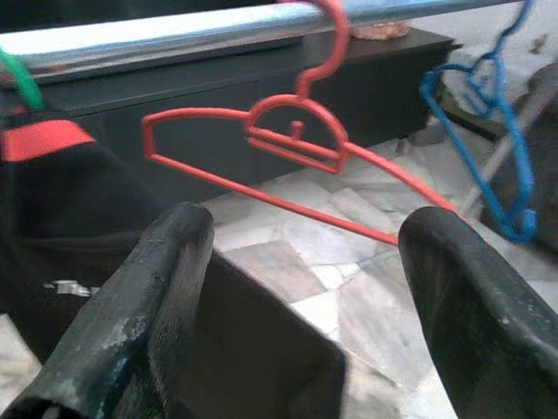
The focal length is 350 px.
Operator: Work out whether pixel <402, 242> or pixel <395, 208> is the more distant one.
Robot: pixel <395, 208>
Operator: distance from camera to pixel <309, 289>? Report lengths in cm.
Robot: approximately 104.0 cm
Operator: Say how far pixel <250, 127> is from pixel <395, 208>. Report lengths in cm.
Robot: approximately 113.9 cm
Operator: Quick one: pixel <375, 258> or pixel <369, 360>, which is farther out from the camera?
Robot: pixel <375, 258>
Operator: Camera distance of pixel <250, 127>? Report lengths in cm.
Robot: approximately 29.8 cm
